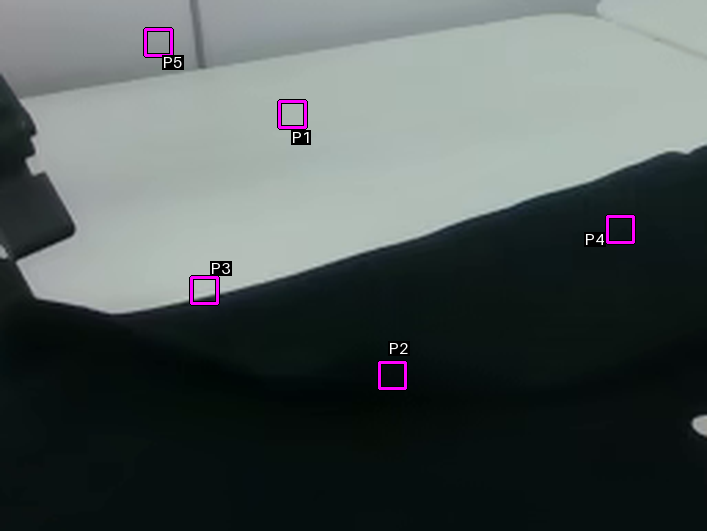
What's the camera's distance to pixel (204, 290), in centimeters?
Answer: About 57.8 centimeters
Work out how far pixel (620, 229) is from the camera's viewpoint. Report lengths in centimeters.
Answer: About 56.2 centimeters
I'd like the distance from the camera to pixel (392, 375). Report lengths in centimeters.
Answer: About 48.4 centimeters
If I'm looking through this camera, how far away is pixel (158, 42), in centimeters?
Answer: About 84.1 centimeters
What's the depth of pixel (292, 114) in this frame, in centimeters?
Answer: About 75.8 centimeters
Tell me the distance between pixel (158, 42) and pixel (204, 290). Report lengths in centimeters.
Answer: About 29.2 centimeters
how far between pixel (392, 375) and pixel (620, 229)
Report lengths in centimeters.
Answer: About 12.0 centimeters
